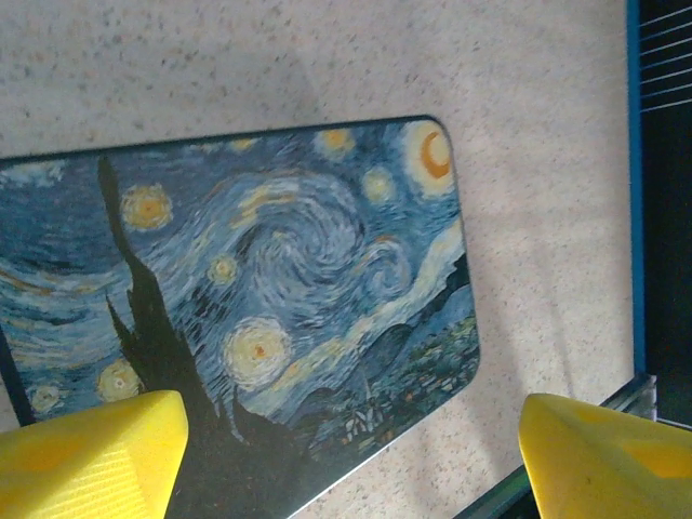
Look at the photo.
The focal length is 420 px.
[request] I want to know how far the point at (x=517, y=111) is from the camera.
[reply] Around 14.2 inches
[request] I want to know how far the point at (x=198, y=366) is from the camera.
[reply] Around 4.8 inches
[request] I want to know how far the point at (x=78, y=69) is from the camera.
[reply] Around 6.5 inches
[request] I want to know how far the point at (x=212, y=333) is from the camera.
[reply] Around 4.9 inches
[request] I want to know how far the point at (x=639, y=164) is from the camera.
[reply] Around 22.0 inches
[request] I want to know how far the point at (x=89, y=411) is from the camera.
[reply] Around 3.1 inches
